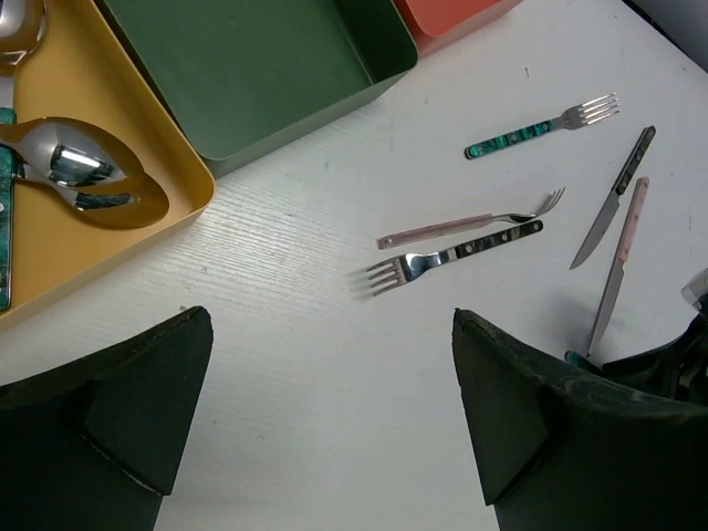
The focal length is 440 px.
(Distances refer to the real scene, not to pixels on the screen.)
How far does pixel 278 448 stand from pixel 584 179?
419 millimetres

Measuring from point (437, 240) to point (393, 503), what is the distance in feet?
0.72

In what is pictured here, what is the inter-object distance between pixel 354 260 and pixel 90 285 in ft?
0.61

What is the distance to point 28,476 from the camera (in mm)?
66

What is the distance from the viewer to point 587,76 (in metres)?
0.49

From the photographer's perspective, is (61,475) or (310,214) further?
(310,214)

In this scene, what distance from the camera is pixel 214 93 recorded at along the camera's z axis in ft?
1.01

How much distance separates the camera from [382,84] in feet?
1.02

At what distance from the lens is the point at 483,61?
0.42 m

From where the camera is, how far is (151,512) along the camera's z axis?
0.11 m

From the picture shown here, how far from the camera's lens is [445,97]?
399 mm

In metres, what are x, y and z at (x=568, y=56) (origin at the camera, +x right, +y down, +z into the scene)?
(0.246, -0.236, 0.476)

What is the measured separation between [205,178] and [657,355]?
0.41 m

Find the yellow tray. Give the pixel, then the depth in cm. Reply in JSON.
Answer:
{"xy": [66, 253], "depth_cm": 26.4}

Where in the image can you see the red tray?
[454,11]

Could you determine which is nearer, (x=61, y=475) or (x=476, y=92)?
(x=61, y=475)

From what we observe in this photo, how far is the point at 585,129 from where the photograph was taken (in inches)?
18.94

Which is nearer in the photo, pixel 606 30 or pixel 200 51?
pixel 200 51

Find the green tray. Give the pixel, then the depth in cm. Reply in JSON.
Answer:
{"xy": [253, 66], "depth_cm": 32.3}

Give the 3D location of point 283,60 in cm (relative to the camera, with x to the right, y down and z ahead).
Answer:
(-4.8, -16.1, 33.3)
